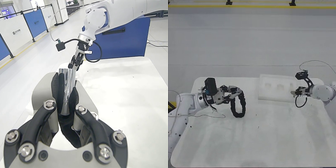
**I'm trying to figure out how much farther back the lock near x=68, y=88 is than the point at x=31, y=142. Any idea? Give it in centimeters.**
5.4

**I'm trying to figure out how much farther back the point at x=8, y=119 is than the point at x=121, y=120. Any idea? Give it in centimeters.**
80.8

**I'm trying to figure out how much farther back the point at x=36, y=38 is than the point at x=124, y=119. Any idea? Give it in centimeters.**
388.2

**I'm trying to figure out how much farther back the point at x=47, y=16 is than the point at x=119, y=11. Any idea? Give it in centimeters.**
457.5

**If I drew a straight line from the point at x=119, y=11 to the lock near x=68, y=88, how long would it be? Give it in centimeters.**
42.0

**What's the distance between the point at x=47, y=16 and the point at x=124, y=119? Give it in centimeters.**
611.9

